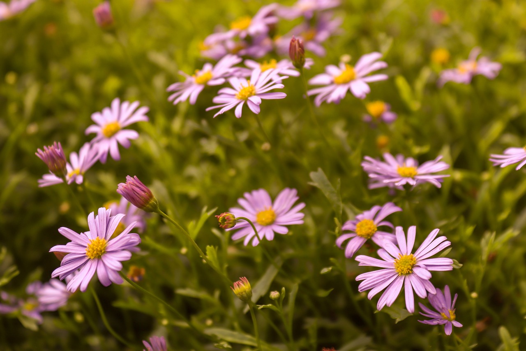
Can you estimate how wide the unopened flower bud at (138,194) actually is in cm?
0.7
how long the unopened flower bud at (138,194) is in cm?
1.5
